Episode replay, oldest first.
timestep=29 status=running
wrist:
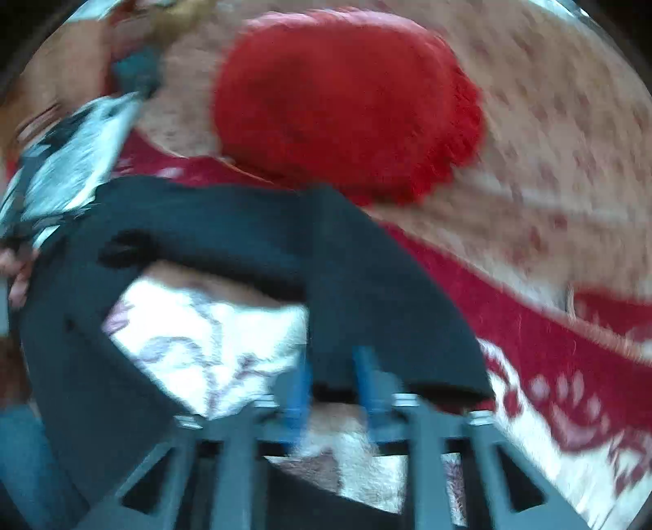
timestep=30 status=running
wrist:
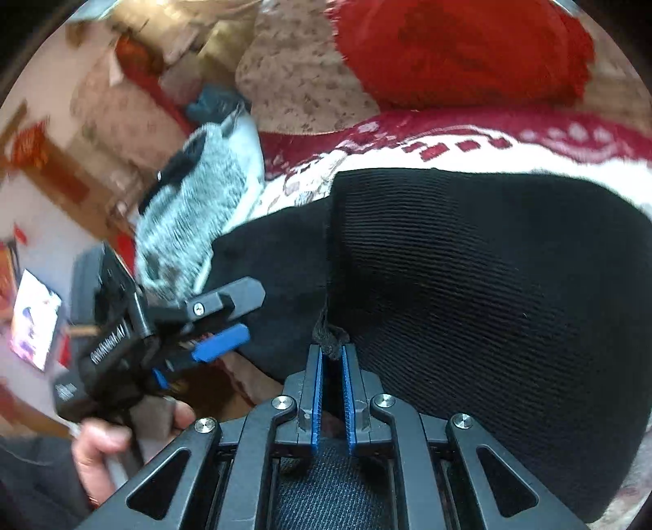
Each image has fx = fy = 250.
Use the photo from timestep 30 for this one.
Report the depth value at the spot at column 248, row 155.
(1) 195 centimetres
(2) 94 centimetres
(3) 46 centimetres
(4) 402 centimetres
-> (3)
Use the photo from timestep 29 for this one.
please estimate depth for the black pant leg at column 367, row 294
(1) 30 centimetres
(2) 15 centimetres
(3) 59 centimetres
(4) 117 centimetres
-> (2)
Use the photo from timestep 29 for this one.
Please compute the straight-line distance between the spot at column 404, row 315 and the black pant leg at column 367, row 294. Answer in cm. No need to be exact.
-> 3 centimetres
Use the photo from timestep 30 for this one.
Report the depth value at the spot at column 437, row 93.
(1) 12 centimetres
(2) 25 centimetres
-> (2)
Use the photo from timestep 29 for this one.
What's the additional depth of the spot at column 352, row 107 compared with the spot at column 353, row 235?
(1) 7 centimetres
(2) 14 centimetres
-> (1)
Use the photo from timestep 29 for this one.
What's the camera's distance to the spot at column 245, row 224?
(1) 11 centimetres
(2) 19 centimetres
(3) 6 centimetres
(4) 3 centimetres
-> (2)
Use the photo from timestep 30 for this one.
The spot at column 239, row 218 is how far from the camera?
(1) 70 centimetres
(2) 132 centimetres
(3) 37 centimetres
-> (3)
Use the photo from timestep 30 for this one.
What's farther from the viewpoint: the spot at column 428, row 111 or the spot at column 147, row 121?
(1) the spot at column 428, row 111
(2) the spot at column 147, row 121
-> (2)
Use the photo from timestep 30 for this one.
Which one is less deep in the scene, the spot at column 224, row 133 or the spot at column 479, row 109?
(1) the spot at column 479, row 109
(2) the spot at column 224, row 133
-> (1)
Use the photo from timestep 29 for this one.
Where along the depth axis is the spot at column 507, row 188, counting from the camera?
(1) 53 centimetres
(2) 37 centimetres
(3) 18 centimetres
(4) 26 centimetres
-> (4)
